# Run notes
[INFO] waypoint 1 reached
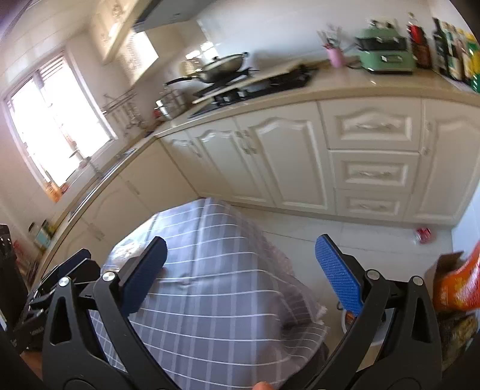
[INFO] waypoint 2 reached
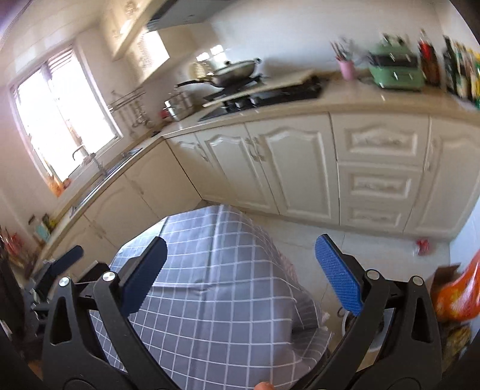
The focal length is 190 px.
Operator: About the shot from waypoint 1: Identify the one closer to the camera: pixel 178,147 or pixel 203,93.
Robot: pixel 203,93
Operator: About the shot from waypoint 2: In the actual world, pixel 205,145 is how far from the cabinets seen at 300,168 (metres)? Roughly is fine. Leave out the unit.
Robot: 0.61
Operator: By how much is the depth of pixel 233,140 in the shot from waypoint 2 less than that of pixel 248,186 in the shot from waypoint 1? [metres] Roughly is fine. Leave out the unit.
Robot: 0.22
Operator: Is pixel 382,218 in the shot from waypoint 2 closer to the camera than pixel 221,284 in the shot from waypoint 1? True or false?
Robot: False.
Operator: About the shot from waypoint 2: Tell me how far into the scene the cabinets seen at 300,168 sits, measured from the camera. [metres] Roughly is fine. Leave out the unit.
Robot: 0.86
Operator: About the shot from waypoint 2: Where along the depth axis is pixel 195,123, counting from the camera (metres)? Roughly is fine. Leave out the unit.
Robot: 1.13
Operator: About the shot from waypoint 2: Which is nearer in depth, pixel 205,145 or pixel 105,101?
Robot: pixel 205,145
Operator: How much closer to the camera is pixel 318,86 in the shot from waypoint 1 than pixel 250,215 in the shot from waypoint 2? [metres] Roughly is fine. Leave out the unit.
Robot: 0.87
